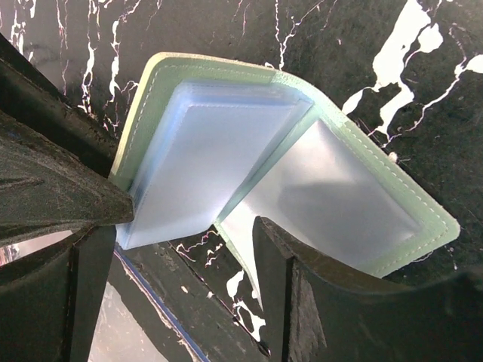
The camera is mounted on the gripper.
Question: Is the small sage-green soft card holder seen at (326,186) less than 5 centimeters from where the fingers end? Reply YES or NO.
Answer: NO

